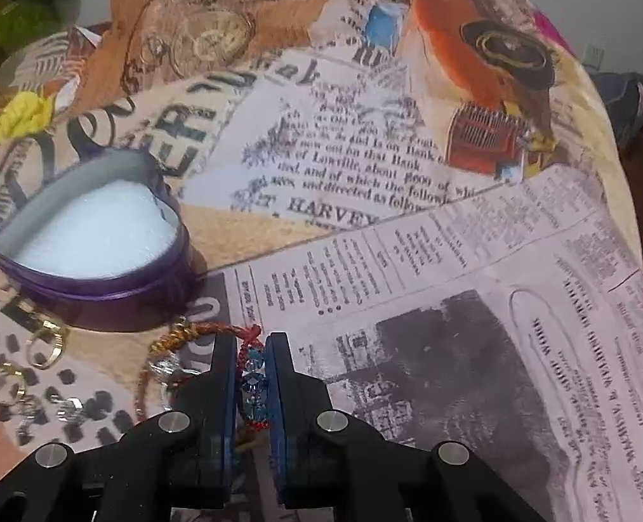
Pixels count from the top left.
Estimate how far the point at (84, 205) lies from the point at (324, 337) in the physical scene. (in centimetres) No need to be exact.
15
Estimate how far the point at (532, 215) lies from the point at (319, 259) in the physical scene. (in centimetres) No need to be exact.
13
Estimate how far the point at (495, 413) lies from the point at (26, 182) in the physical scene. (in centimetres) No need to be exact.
34
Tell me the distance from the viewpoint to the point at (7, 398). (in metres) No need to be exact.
0.12
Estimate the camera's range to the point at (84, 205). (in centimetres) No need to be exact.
18
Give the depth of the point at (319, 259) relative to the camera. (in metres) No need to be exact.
0.19
